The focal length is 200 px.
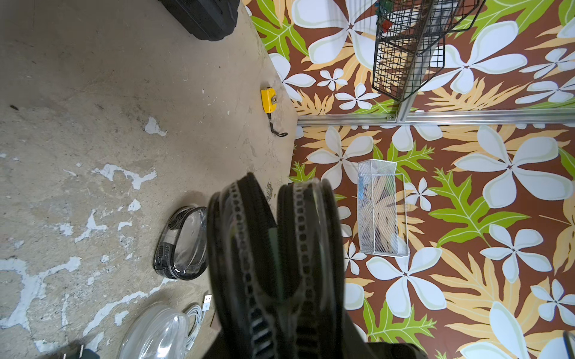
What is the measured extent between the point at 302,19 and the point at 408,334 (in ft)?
2.787

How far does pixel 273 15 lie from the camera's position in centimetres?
46.8

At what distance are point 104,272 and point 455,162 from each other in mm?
900

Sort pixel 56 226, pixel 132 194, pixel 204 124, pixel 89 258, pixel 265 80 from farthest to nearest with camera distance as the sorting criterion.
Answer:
pixel 265 80 > pixel 204 124 > pixel 132 194 > pixel 89 258 > pixel 56 226

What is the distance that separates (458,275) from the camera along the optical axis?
23.19 inches

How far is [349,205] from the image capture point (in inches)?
29.29

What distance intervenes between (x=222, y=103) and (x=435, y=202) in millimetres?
701

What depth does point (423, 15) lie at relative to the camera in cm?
39.6

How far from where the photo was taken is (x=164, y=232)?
28.7 centimetres

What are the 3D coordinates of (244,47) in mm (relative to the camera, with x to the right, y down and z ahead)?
(-91, -269, 444)

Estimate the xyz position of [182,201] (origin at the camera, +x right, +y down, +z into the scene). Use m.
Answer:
(-0.164, 0.036, 0.320)

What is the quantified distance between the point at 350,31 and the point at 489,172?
23.52 inches

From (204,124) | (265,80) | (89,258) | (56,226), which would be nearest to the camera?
(56,226)

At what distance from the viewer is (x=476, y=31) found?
16.73 inches

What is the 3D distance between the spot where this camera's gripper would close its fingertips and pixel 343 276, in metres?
0.046

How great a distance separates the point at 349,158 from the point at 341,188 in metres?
0.120

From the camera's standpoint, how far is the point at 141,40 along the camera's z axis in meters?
0.246

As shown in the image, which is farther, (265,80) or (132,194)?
(265,80)

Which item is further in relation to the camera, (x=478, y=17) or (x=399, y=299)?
(x=399, y=299)

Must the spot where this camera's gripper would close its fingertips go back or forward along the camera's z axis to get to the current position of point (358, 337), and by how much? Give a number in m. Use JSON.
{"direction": "back", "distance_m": 0.035}

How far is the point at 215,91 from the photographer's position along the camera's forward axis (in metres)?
0.371

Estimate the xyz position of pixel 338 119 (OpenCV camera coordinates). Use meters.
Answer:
(0.217, -0.222, 0.825)

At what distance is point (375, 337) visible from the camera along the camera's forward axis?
61.5 cm

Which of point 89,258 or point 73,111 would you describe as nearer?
point 73,111

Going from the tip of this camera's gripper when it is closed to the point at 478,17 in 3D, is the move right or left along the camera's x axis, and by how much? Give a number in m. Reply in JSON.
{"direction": "right", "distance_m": 0.381}

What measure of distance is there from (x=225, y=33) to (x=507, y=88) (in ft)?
2.454

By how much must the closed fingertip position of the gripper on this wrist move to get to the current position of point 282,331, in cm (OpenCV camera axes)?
(-0.1, -0.9, -3.8)
